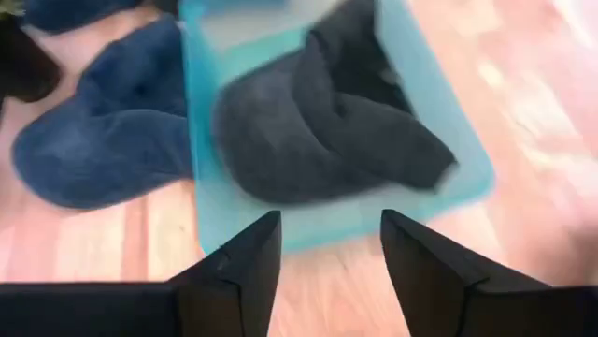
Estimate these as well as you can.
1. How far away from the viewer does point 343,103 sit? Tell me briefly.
Roughly 0.225 m.
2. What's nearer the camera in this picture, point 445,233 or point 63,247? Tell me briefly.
Point 445,233 is closer.
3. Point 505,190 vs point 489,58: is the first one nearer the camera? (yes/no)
yes
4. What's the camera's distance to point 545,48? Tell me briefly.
Approximately 0.276 m.
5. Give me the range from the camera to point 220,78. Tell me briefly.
0.317 m or so.
